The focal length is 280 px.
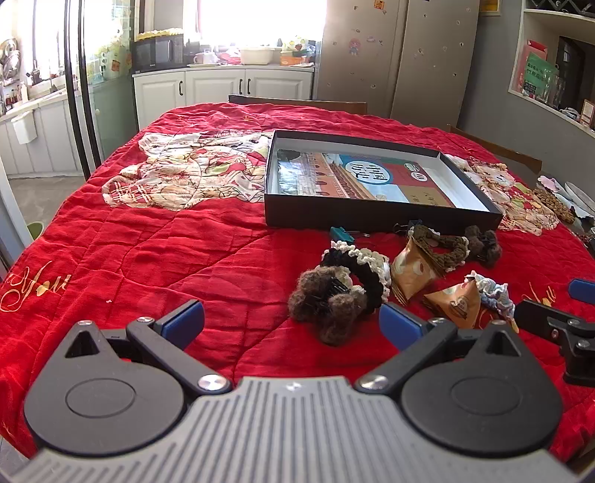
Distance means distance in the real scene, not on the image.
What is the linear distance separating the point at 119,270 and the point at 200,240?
94 mm

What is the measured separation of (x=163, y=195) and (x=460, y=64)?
5.717 ft

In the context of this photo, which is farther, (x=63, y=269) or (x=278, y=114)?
(x=278, y=114)

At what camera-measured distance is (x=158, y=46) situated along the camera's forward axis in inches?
58.59

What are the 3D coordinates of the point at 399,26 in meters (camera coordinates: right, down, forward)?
(0.571, -1.148, 1.112)

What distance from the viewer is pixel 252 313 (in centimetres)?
21.7

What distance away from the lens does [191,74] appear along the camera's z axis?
1.631 meters

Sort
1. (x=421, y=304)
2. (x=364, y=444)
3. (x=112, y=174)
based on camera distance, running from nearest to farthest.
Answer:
(x=364, y=444)
(x=421, y=304)
(x=112, y=174)

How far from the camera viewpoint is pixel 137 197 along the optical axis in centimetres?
33.0

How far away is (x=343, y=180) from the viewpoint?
393mm

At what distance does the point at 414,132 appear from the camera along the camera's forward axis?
67.1cm

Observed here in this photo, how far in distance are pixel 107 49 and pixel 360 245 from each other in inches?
89.92

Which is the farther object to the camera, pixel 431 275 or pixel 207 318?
pixel 431 275

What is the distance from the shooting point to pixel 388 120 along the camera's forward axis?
716 mm

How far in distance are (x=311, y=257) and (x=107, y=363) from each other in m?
0.227

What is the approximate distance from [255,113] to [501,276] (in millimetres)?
623

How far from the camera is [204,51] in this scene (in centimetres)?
173.2

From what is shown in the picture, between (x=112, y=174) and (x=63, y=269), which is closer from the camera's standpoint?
(x=63, y=269)

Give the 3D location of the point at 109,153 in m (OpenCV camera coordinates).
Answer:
(-1.465, -0.656, 1.762)

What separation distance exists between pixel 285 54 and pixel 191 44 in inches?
28.47

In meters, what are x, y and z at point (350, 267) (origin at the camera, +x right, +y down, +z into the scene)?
(0.044, 0.024, 0.213)

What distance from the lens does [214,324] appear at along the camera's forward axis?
203 mm

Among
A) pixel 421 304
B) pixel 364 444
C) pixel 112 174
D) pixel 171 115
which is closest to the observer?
pixel 364 444
